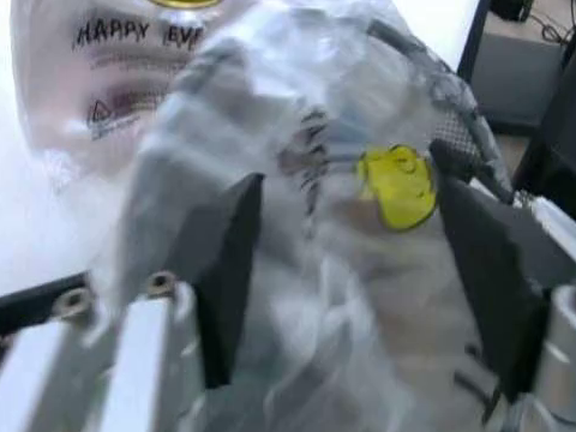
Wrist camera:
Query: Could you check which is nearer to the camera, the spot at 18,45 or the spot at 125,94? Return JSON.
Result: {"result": "spot at 18,45"}
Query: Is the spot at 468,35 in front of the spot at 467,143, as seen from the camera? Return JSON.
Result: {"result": false}
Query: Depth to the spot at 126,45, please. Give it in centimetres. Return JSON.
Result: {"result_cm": 40.4}
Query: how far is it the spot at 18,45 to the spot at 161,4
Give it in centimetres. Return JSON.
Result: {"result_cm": 12.1}
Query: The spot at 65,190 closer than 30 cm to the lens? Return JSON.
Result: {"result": false}
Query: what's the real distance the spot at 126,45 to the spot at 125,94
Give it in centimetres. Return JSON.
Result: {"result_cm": 4.2}
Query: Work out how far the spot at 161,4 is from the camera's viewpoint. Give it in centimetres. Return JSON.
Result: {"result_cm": 38.5}
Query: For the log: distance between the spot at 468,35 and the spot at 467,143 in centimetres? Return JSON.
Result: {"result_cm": 48.6}
